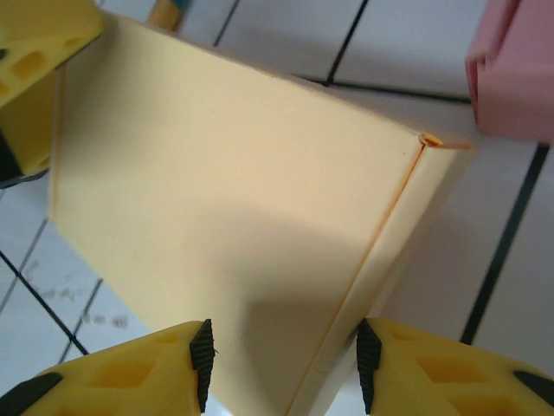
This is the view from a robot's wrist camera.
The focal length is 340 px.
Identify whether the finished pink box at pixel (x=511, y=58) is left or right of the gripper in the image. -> right
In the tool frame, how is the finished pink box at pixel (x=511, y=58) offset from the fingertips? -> right: 6.6 cm, up: 6.8 cm, forward: 4.1 cm
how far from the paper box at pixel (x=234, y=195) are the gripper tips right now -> 4.3 cm
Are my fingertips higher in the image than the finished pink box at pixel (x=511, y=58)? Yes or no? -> no
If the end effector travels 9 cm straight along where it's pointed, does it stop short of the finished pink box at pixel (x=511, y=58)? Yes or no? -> no
